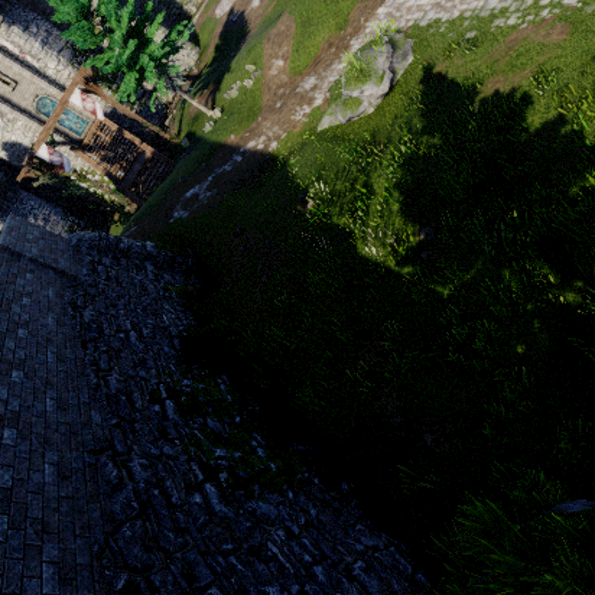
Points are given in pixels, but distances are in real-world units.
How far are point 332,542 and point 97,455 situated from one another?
381 centimetres

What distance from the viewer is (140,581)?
220 inches

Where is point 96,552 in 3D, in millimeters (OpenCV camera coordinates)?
(-2348, 2910, 5651)

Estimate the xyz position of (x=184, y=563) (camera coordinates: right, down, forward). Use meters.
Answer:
(-1.42, 3.26, 6.09)

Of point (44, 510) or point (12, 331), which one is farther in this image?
point (12, 331)

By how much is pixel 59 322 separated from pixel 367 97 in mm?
12046

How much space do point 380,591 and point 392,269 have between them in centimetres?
636

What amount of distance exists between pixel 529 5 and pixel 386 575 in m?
14.2

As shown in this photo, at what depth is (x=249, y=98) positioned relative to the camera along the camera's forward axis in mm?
24217

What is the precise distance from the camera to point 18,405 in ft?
23.0

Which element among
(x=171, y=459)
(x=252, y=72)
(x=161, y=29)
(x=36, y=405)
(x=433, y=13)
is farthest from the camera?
(x=161, y=29)

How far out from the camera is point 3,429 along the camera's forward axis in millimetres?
6408

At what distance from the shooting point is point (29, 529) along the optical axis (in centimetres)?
539

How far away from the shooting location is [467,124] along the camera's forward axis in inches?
458

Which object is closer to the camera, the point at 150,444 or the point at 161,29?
the point at 150,444

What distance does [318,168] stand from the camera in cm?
1544

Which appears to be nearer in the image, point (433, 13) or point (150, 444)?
point (150, 444)

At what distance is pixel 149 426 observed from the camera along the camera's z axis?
838cm

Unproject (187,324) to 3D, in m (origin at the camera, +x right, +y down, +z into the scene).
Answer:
(-3.07, 0.66, 12.87)

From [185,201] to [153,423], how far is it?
14.7 meters

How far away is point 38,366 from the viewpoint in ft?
26.8

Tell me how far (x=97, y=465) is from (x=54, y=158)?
24800 millimetres

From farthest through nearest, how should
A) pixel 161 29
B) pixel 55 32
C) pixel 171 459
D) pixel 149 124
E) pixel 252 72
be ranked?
pixel 161 29
pixel 55 32
pixel 149 124
pixel 252 72
pixel 171 459
